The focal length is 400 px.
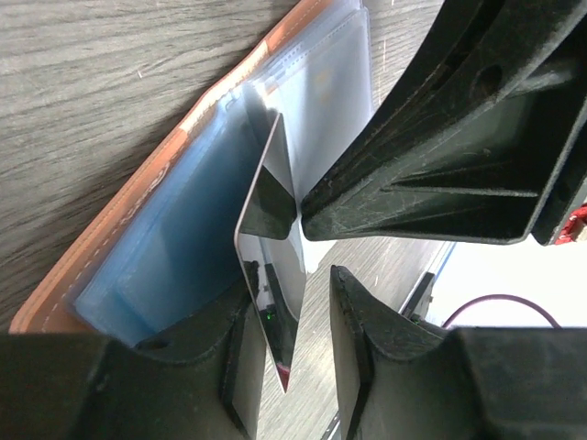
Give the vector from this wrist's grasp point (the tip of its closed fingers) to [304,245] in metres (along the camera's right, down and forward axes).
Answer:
(0.003, -0.009, 0.009)

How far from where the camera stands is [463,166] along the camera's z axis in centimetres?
12.4

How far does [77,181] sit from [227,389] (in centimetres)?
5.5

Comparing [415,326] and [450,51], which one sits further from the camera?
[450,51]

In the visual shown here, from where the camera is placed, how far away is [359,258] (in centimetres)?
25.9

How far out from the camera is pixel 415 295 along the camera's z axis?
447 millimetres

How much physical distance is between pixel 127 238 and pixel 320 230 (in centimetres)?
7.2

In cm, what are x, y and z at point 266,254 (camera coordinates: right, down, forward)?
(-0.8, 1.0, 11.9)

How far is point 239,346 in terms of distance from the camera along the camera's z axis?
8.1cm

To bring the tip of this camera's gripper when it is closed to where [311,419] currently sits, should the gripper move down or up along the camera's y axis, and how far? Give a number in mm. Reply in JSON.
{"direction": "down", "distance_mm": 117}

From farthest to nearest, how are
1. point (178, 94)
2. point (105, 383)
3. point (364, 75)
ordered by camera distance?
point (364, 75) > point (178, 94) > point (105, 383)

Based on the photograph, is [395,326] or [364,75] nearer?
[395,326]

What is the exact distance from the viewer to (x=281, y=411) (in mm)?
220

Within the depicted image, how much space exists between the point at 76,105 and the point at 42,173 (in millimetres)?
16

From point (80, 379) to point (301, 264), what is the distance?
12.5 centimetres

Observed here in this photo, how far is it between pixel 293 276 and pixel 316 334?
3.93 inches

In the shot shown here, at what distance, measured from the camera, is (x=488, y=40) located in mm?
97

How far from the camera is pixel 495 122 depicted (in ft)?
0.365

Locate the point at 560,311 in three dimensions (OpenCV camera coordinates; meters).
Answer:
(0.442, 0.151, 0.636)

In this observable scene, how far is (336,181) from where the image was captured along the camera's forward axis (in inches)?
5.37

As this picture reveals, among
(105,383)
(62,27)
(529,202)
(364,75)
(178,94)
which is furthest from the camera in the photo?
(364,75)

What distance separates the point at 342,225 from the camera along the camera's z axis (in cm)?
14.0

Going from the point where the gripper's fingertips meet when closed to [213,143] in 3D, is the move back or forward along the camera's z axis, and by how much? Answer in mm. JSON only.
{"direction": "back", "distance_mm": 43}

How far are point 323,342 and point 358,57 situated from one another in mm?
166

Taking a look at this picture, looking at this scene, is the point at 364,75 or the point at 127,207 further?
the point at 364,75

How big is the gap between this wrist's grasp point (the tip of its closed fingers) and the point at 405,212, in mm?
45

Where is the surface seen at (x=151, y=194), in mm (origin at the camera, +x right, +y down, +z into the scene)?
(-33, -6, 94)
